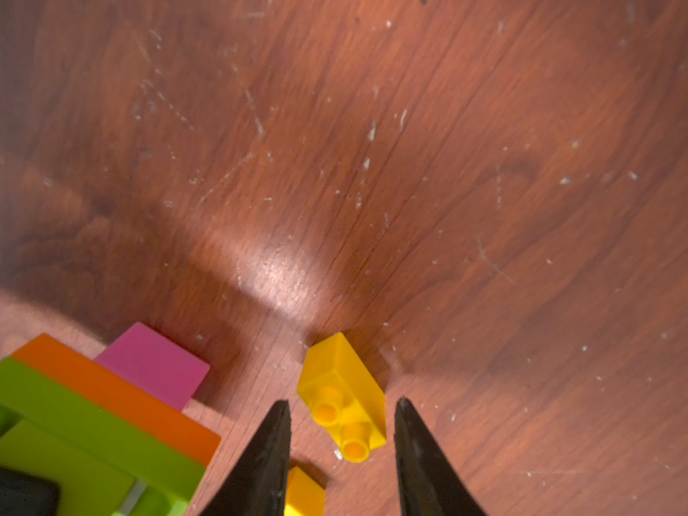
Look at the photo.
- The spot at (67, 270) closer than 200 millimeters to the lens?
- Yes
- Work out which of the spot at (162, 352) and the spot at (98, 440) is closer to the camera. Tell me briefly.
- The spot at (98, 440).
- Which is nearer to us in this shot, the spot at (309, 437) or the spot at (333, 185)? Tell me briefly.
- The spot at (333, 185) is closer.
- Now find how far the spot at (98, 440) is from the spot at (333, 185). Tell me briefly.
- roughly 91 millimeters
- Does the spot at (677, 481) lie beyond 300 millimeters of the camera?
- No
